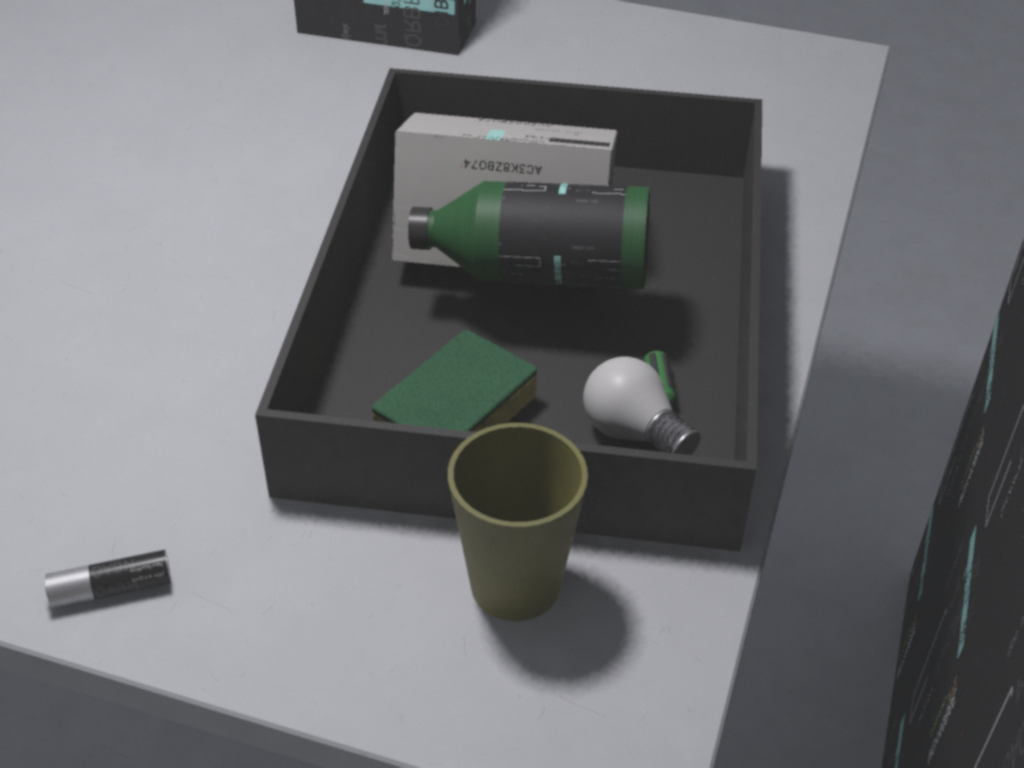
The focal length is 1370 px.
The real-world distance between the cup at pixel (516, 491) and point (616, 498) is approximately 6.3 cm.
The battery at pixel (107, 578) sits 80.7 cm from the camera.
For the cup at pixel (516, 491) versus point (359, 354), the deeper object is point (359, 354).
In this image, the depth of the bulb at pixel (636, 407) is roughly 87.6 cm.
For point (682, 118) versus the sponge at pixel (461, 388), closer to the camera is the sponge at pixel (461, 388).
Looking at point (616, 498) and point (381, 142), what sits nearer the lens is point (616, 498).
